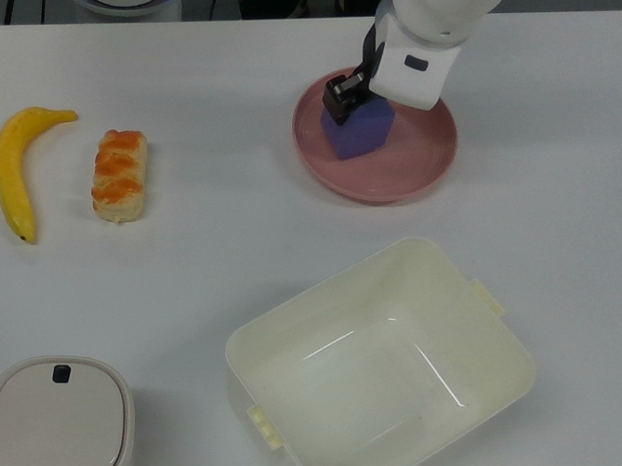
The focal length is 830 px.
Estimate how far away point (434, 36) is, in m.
0.746
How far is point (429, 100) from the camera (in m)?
0.771
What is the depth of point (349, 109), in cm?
92.5
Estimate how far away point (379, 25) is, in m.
0.781
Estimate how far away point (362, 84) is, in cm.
86.9
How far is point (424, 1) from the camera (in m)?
0.713
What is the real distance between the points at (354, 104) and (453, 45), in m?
0.166
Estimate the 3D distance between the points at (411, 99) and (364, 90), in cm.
12.4
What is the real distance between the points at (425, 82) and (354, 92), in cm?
15.2
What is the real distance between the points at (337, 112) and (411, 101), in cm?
14.7
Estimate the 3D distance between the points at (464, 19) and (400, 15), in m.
0.060
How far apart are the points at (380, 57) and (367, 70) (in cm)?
8.5
